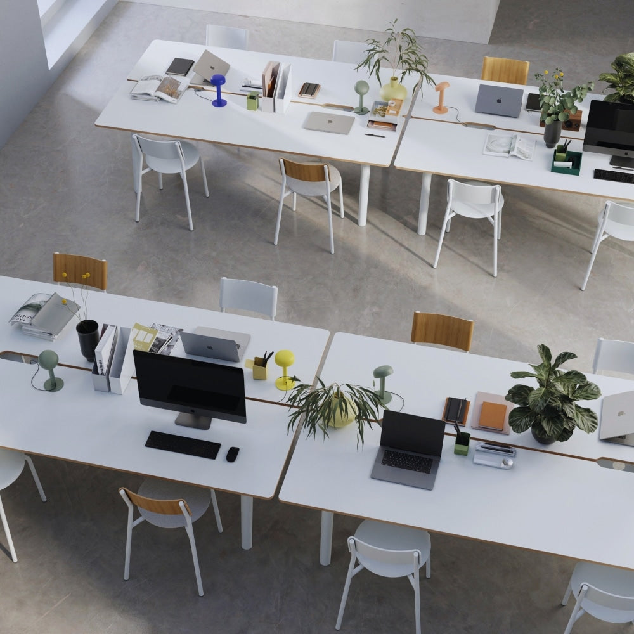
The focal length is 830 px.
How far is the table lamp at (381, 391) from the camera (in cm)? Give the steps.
Opposite edges: (384, 365), (384, 405)
True span ~ 21.7 cm
Span in pixels = 405 - 365 = 40 px
Depth = focal length * true span / span in pixels = 830 * 21.7 / 40 = 450.3 cm
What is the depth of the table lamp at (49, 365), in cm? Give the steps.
Opposite edges: (46, 349), (54, 392)
True span ~ 23.0 cm
Span in pixels = sqrt((54 - 46)**2 + (392 - 349)**2) = 44 px
Depth = focal length * true span / span in pixels = 830 * 23.0 / 44 = 433.9 cm
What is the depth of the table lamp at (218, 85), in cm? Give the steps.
Opposite edges: (217, 74), (219, 107)
True span ~ 27.2 cm
Span in pixels = sqrt((219 - 217)**2 + (107 - 74)**2) = 33 px
Depth = focal length * true span / span in pixels = 830 * 27.2 / 33 = 684.1 cm
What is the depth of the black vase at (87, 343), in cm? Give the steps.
Opposite edges: (83, 319), (93, 362)
True span ~ 24.5 cm
Span in pixels = sqrt((93 - 83)**2 + (362 - 319)**2) = 44 px
Depth = focal length * true span / span in pixels = 830 * 24.5 / 44 = 462.2 cm
